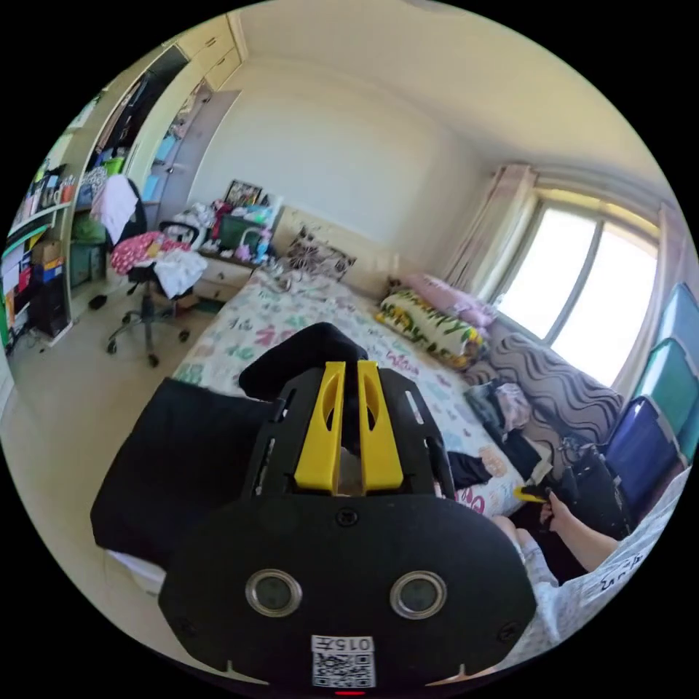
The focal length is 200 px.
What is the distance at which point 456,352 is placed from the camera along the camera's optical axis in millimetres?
1393

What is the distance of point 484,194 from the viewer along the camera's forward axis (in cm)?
166.1

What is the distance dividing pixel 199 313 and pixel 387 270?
200.5 centimetres

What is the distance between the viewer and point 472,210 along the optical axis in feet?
6.061

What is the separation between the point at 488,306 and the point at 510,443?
1.234 m

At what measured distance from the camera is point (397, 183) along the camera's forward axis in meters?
1.738

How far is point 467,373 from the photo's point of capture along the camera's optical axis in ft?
4.783

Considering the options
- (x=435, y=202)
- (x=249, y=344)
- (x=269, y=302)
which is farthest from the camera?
(x=435, y=202)

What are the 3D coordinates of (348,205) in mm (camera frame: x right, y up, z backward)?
(-57, 1604, -1836)

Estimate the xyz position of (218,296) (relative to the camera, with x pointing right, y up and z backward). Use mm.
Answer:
(-1205, 531, -1549)

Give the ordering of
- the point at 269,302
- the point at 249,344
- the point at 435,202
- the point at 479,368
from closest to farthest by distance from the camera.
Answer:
the point at 249,344 < the point at 269,302 < the point at 479,368 < the point at 435,202

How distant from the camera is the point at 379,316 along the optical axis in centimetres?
165.1

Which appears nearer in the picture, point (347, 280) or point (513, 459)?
point (513, 459)

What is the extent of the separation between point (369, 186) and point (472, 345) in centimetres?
191.2

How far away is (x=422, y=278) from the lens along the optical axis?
1852 millimetres

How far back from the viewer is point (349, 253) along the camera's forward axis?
2.053m

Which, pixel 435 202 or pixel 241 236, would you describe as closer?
pixel 241 236

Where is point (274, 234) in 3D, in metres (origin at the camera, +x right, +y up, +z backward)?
(-0.819, 1.247, -1.794)

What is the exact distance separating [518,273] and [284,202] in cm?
256.0

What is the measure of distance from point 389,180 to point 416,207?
436 millimetres

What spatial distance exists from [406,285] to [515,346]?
1.225 metres

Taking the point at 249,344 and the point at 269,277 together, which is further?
the point at 269,277

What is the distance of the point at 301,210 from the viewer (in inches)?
70.13
